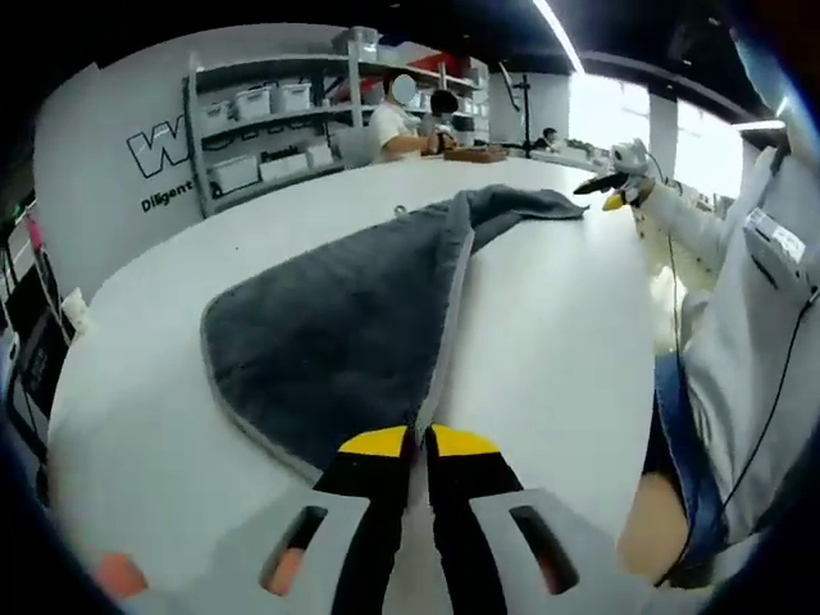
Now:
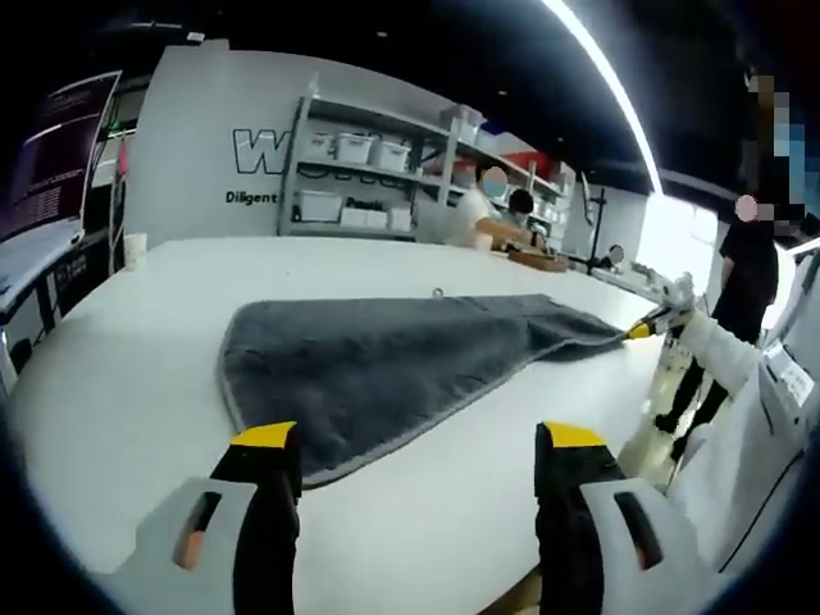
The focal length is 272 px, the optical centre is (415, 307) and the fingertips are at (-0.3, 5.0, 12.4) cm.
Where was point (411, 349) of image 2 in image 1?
[413, 275]
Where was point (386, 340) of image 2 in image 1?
[384, 275]
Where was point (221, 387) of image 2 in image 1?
[233, 418]
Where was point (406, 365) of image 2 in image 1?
[419, 293]
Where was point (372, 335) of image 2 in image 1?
[366, 276]
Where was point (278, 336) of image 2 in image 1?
[264, 325]
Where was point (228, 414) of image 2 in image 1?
[256, 443]
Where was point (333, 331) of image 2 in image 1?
[322, 289]
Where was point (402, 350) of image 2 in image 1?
[406, 279]
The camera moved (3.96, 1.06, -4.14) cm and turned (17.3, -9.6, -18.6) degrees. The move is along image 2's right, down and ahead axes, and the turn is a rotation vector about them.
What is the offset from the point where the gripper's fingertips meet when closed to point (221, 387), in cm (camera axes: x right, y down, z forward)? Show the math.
In image 1: (233, 418)
Lens distortion: too large to triangulate
Estimated depth ≈ 18.6 cm
Right of the camera ≈ -17.0 cm
Down from the camera ≈ 7.1 cm
Offset = (right, down, depth) − fingertips = (-17.0, 7.1, 18.6) − (-0.3, 5.0, 12.4) = (-16.7, 2.1, 6.2) cm
Between the fingers? no
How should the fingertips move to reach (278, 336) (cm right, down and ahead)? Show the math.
In image 1: (264, 325)
Lens distortion: too large to triangulate
Estimated depth ≈ 26.9 cm
Right of the camera ≈ -14.9 cm
Down from the camera ≈ 3.2 cm
Offset = (right, down, depth) − fingertips = (-14.9, 3.2, 26.9) − (-0.3, 5.0, 12.4) = (-14.6, -1.8, 14.5) cm
Between the fingers? no
